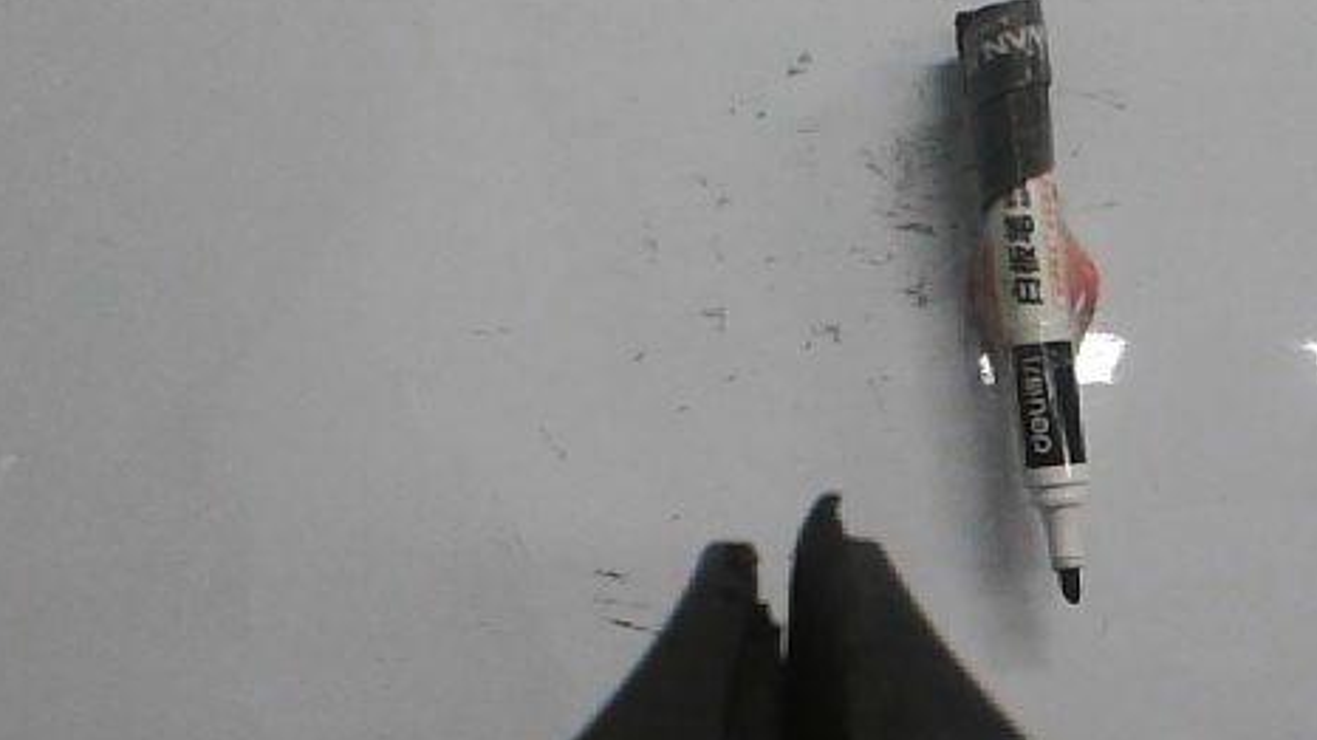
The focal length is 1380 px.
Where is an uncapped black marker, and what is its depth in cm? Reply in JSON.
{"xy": [1027, 306], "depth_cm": 31.8}
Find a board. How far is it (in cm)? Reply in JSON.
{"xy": [261, 136], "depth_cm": 38.1}
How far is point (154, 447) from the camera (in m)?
0.375
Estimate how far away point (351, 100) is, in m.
0.380
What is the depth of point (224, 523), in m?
0.370
